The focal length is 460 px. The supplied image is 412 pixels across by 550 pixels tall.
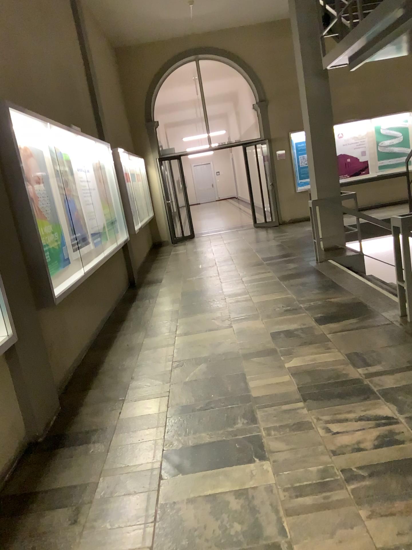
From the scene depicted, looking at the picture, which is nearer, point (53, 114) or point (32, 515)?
point (32, 515)

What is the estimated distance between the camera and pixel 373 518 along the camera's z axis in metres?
1.88

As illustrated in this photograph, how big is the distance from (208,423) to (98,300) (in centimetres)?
253

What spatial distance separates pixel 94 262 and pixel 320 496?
335 cm

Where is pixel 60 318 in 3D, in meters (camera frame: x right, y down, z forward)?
(-1.17, 0.40, 3.68)

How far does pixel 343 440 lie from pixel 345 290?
2.74 metres

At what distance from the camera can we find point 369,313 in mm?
4203

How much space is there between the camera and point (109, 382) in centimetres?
364

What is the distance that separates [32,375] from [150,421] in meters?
0.84

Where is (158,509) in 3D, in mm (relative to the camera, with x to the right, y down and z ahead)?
(-215, 1115, 2117)

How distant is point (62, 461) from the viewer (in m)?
2.66

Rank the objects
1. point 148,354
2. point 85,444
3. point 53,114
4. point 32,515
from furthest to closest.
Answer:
point 53,114 → point 148,354 → point 85,444 → point 32,515

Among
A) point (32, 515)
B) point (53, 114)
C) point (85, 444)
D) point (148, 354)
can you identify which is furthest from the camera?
point (53, 114)

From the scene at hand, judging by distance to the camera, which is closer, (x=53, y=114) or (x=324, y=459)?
(x=324, y=459)

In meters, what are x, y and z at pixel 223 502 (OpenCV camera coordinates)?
(0.08, 1.08, 2.10)

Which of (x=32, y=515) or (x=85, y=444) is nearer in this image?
(x=32, y=515)

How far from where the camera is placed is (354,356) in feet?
11.1

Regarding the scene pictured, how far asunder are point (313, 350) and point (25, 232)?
2.34 m

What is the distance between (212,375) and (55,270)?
1.62m

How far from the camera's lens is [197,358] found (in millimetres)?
3854

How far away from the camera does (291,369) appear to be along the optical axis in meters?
3.34

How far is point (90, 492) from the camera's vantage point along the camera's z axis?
7.67 ft

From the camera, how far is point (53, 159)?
170 inches
